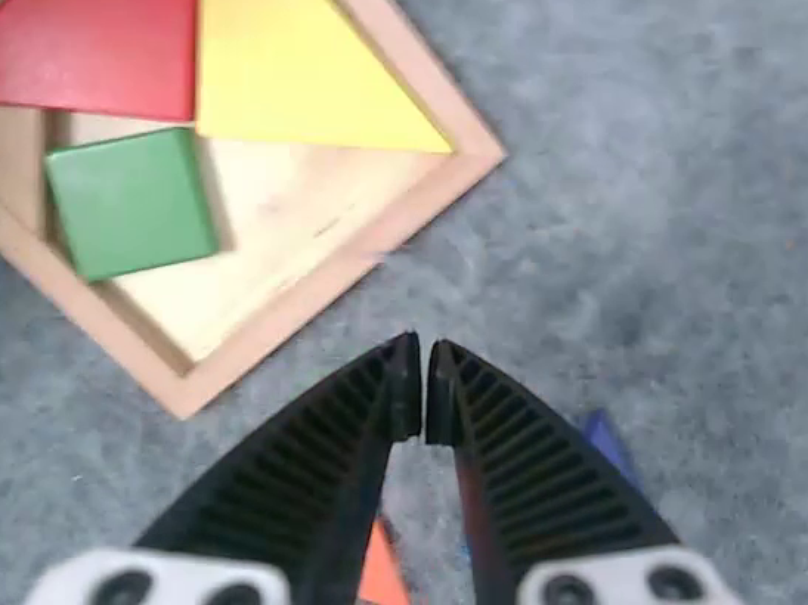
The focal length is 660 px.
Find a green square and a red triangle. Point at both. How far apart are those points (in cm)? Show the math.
Green square: at (132, 202), depth ~ 17.9 cm
Red triangle: at (95, 36), depth ~ 16.9 cm
Gap across the image ~ 4.2 cm
Depth gap = 17.9 - 16.9 = 1.0 cm
Straight-line distance = sqrt(gap across the image**2 + depth gap**2) = sqrt(4.2**2 + 1.0**2) = 4.3 cm
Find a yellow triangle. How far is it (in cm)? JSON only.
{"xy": [288, 73], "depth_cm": 17.8}
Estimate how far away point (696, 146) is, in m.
0.208
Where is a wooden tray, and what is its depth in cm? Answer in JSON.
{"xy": [312, 217], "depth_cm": 19.4}
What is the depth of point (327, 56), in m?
0.178
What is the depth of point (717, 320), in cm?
21.8
